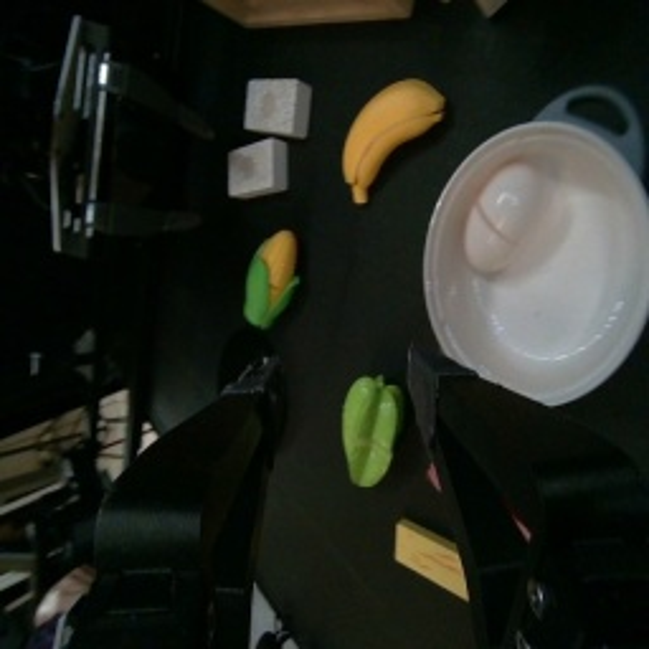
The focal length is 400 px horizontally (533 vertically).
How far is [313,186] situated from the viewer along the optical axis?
39.9cm

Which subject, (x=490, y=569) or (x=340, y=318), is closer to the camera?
(x=490, y=569)

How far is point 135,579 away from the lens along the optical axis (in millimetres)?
70

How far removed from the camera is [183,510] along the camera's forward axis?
0.071 metres

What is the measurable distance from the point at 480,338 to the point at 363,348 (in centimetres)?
10.8

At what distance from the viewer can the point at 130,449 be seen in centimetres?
61.0

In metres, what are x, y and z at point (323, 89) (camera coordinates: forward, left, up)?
(0.388, 0.003, 0.170)

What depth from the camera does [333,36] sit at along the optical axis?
38.1 cm

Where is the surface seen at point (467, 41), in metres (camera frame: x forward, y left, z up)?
(0.310, -0.111, 0.165)

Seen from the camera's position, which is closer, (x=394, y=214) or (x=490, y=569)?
(x=490, y=569)

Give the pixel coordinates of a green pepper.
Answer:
(368, 427)

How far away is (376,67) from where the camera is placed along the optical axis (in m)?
0.355

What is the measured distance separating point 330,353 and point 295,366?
4.7cm

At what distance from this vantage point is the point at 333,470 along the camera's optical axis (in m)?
0.397

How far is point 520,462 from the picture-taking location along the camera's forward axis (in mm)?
79

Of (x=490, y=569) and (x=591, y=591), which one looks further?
(x=490, y=569)

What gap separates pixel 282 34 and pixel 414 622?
1.477 ft

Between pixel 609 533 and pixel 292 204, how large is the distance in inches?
14.74
